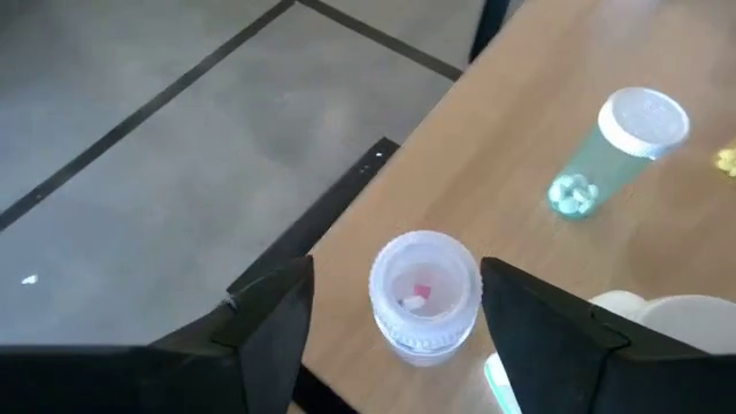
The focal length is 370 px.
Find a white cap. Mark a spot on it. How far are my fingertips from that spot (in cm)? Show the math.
Where the fingertips would meet: pixel (405, 275), depth ≈ 11.0 cm
White cap: pixel (642, 119), depth ≈ 12.7 cm
Ahead = object depth − fingertip depth = 12.7 − 11.0 = 1.7 cm
Right of the fingertips ≈ 8.3 cm
Down from the fingertips ≈ -5.0 cm
Total distance = √(ahead² + right² + down²) = √(1.7² + 8.3² + (-5.0)²) = 9.8 cm
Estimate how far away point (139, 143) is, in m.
1.45
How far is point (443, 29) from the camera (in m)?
1.70
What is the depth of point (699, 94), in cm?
20.8
